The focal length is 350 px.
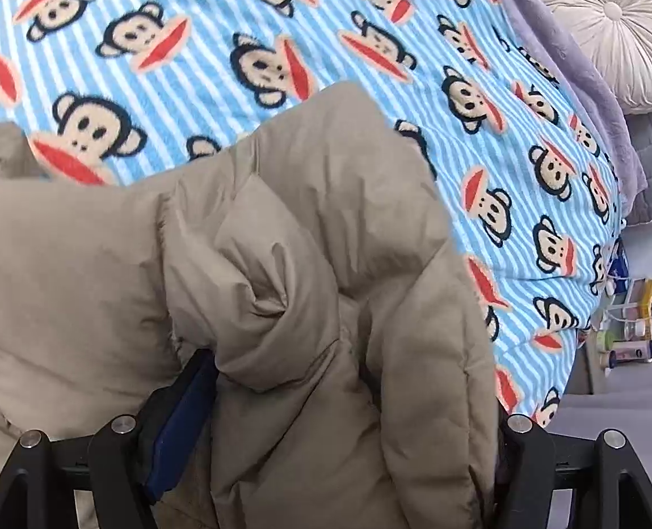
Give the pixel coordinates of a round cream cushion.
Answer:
(615,18)

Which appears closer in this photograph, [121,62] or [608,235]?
[121,62]

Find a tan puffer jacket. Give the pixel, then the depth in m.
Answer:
(93, 271), 0.115 m

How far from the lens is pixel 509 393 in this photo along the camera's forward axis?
284mm

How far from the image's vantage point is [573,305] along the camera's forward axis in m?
0.333

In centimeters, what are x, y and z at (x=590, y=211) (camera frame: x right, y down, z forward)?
(34.3, -6.8, 35.6)

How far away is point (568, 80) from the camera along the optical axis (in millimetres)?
410

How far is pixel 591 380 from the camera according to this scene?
0.724 metres

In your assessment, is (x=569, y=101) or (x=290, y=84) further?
(x=569, y=101)

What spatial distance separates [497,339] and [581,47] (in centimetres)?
51.0

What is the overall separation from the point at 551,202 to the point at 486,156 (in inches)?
4.21

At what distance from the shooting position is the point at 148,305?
12.2 cm

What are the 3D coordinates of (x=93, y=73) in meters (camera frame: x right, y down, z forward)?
(-0.176, -0.144, 0.193)

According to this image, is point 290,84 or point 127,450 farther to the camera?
point 290,84

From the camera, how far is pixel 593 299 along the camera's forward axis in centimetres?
36.0

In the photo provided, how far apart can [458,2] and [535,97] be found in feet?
0.533

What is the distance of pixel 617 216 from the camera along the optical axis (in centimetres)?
42.0

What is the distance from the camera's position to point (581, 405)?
0.675m

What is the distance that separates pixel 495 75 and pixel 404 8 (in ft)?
0.470
